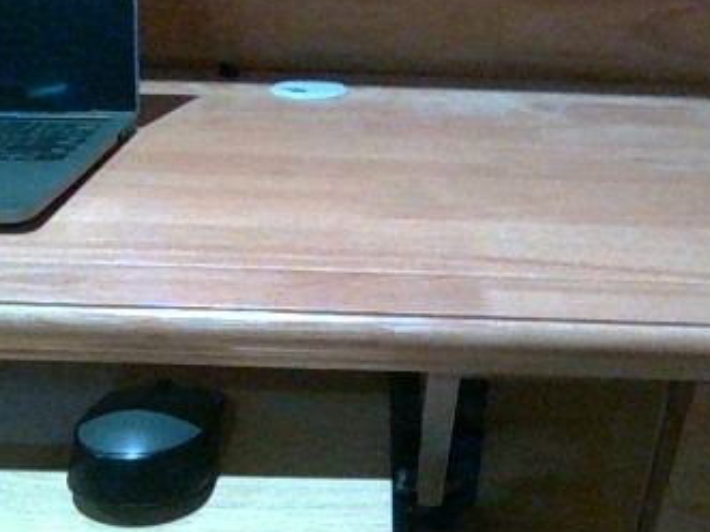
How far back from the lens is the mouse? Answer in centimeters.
33.7 cm
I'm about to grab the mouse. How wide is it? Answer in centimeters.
5.9 cm
